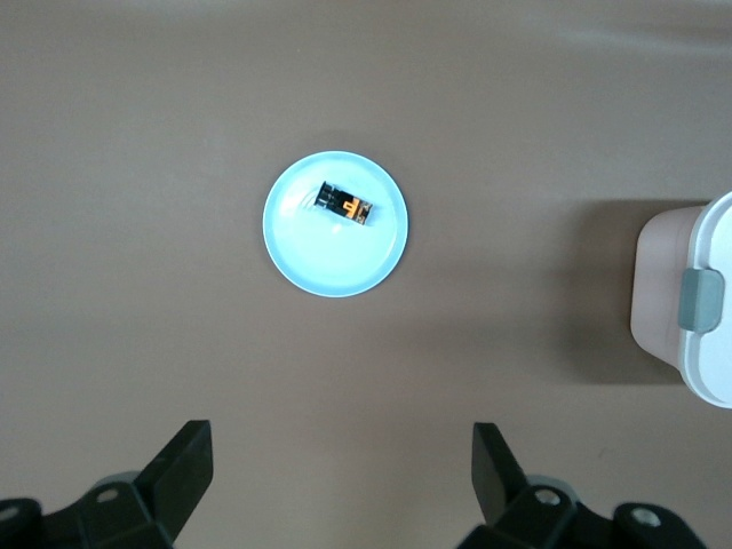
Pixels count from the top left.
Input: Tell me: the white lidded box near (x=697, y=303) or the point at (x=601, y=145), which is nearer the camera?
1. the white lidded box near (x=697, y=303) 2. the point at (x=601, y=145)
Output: 1
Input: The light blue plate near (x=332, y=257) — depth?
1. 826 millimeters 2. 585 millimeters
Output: 2
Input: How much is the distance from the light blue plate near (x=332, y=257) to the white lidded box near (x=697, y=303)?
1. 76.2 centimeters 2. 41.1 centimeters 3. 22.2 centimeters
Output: 2
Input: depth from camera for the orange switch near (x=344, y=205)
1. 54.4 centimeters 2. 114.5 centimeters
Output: 1
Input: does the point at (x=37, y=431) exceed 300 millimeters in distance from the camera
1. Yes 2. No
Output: 1
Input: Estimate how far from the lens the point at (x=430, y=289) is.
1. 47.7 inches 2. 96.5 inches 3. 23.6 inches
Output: 3
